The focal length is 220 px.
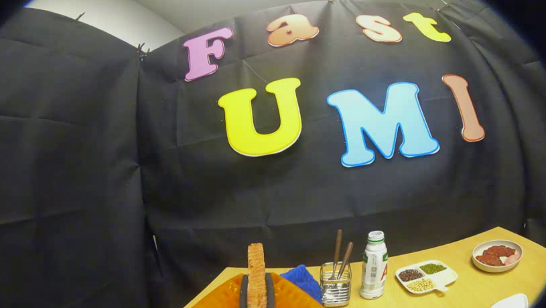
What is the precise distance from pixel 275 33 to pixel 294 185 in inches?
29.83

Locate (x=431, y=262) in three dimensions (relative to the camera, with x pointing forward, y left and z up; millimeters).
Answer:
(455, -497, -339)

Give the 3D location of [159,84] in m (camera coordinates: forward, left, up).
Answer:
(0.936, 0.540, 0.416)

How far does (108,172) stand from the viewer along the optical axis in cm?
70.7

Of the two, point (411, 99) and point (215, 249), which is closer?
point (411, 99)

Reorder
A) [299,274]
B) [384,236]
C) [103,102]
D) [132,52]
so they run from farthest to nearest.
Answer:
[132,52]
[103,102]
[384,236]
[299,274]

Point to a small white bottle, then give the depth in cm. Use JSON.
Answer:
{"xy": [374, 265], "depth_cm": 39.6}

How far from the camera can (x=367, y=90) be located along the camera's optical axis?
2.307 feet

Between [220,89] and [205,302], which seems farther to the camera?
[220,89]

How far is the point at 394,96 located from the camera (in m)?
0.67

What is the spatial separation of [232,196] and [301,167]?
27.4 cm

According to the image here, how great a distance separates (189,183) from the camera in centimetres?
81.0

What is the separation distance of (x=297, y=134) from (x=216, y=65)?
524mm

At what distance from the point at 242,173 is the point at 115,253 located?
642 mm

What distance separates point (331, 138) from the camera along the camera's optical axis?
28.13 inches

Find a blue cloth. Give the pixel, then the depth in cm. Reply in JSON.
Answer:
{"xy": [302, 281], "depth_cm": 44.0}

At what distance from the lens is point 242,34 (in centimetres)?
88.5

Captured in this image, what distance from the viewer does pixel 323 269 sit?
1.559ft

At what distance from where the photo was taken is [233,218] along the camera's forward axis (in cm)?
75.0
